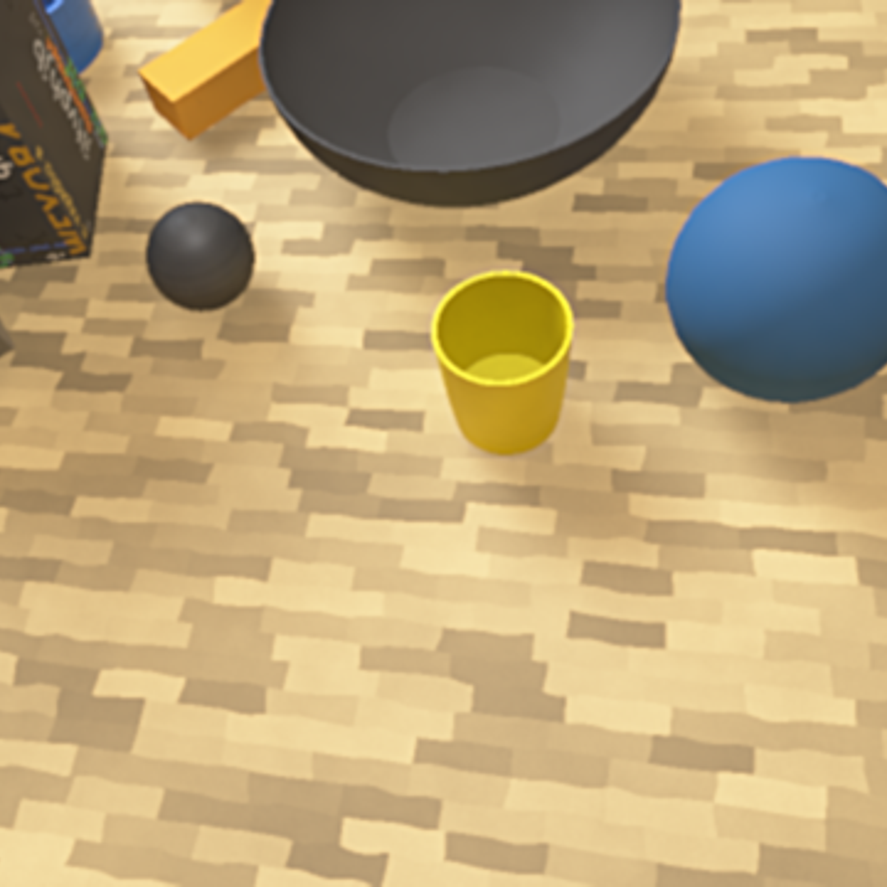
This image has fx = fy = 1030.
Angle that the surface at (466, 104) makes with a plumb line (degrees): 90 degrees
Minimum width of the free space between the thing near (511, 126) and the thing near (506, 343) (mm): 38 millimeters
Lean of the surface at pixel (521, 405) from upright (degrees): 3 degrees
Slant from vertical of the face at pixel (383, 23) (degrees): 46 degrees
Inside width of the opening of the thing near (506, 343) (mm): 39 millimeters
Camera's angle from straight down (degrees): 30 degrees
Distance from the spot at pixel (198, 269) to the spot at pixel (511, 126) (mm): 142 millimeters
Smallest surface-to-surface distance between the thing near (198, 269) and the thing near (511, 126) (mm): 34 millimeters
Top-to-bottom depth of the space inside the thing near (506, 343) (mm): 40 millimeters
